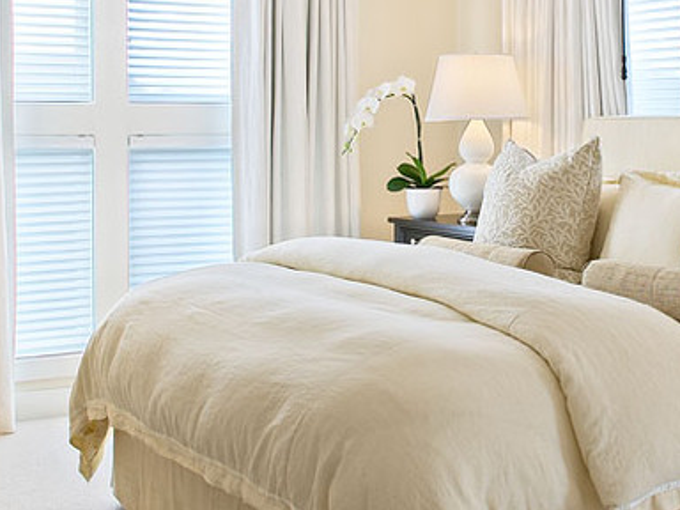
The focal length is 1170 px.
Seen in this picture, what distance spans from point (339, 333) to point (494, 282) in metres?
0.43

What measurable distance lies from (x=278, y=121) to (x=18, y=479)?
194 centimetres

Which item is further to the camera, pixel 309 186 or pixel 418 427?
pixel 309 186

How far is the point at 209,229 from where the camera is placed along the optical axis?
215 inches

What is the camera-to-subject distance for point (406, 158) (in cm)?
583

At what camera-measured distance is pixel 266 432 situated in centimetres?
262

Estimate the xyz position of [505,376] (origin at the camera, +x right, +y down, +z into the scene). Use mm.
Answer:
(342, 249, 2413)

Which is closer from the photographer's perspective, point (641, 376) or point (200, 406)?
point (641, 376)

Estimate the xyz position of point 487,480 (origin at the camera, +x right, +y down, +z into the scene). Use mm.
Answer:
(286, 432, 2269)

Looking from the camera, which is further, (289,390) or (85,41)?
(85,41)

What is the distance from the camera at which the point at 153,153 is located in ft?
17.5

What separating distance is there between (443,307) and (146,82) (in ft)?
9.06

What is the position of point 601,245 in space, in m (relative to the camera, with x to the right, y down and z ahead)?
(0.87, -0.03, 3.86)

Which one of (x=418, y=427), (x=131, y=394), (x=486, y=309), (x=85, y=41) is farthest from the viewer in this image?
(x=85, y=41)

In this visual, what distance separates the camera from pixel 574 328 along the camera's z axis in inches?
99.4

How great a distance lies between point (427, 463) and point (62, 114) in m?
3.34

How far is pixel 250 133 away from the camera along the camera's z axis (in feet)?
17.5

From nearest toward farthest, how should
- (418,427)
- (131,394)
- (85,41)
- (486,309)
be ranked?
1. (418,427)
2. (486,309)
3. (131,394)
4. (85,41)

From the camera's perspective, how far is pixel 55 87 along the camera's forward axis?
5123 millimetres

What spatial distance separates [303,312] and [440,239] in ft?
4.30

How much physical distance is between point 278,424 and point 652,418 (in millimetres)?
796

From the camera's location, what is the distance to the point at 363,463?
89.8 inches

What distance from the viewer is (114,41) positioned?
518cm
